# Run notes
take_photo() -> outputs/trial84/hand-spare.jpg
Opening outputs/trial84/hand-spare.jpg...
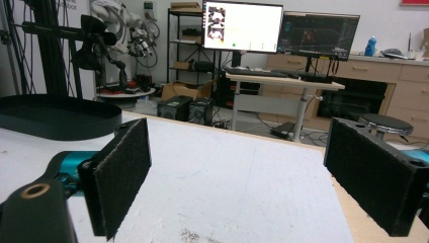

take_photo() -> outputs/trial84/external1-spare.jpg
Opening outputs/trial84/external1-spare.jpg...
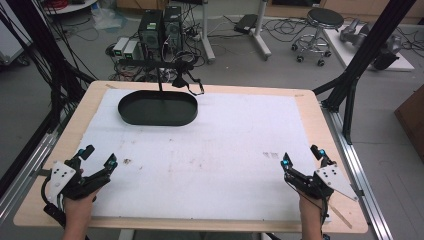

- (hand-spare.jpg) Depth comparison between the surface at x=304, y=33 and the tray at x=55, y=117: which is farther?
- the surface at x=304, y=33
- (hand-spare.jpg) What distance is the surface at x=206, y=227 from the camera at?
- 0.23 meters
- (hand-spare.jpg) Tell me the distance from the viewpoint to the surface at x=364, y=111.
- 2.36 meters
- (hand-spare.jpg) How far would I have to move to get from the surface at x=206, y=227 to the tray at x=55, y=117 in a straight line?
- 0.45 meters
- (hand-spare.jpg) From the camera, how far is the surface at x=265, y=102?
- 1.93 meters
